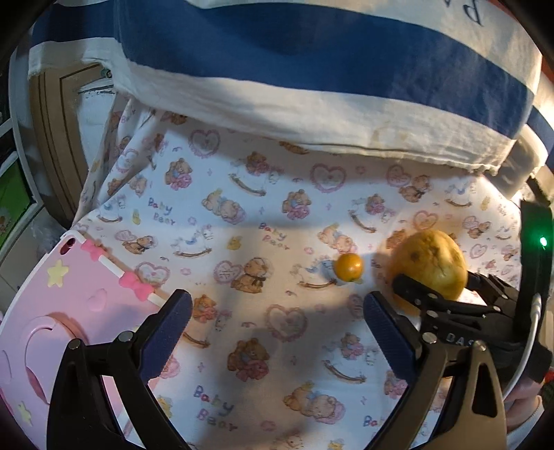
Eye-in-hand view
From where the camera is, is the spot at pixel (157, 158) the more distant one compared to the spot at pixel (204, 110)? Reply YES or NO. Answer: YES
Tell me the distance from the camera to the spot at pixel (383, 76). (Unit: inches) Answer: I'd estimate 3.8 inches.
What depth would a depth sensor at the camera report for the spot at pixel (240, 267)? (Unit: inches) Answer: 7.5 inches from the camera.
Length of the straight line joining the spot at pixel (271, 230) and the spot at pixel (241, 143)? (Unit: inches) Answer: 3.8 inches or so.
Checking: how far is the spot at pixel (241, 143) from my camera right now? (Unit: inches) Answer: Maybe 7.6 inches.
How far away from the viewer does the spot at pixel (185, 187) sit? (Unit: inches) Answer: Maybe 8.4 inches.
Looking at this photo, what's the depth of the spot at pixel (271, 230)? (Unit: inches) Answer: It's about 8.9 inches away.
